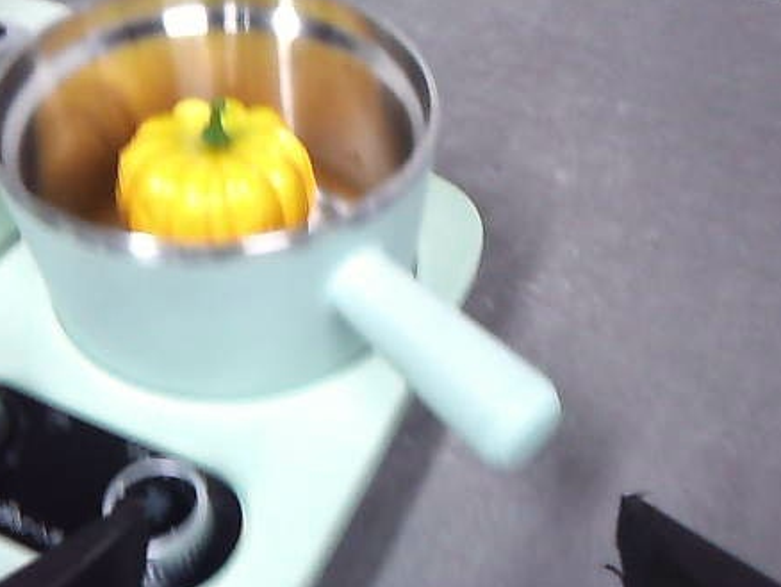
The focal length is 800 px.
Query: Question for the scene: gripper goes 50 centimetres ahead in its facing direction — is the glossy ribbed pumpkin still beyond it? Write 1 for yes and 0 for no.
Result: 0
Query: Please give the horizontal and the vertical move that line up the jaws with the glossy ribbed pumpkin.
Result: left: 6.5 centimetres, up: 1.7 centimetres
